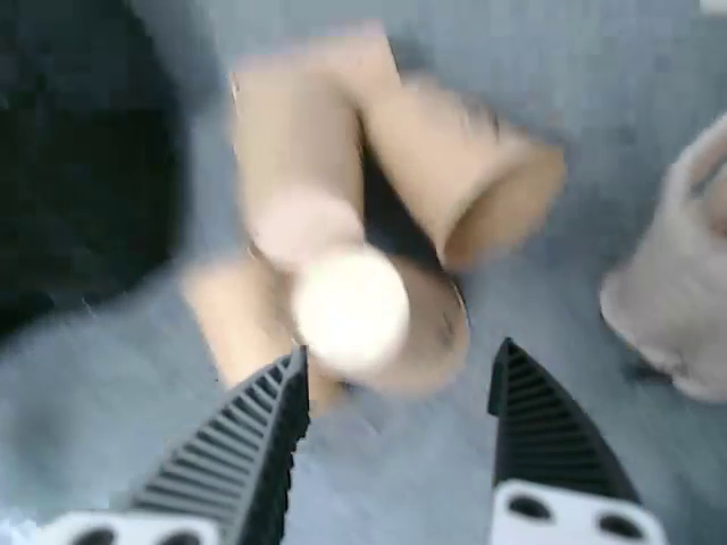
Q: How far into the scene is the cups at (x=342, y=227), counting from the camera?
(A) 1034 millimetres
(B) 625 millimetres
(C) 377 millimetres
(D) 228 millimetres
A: D
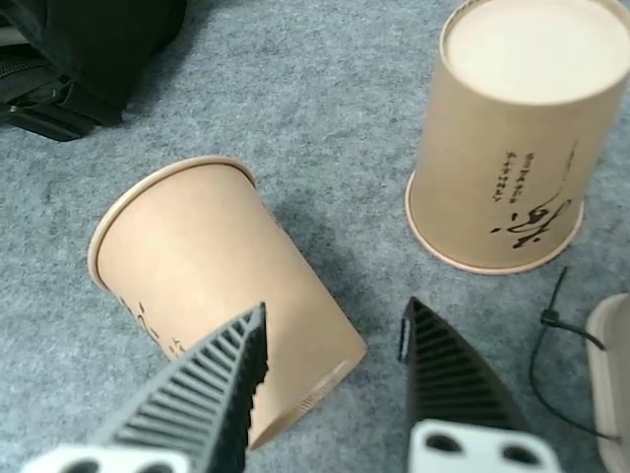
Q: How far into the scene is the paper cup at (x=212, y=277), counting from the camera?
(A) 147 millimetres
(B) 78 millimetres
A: A
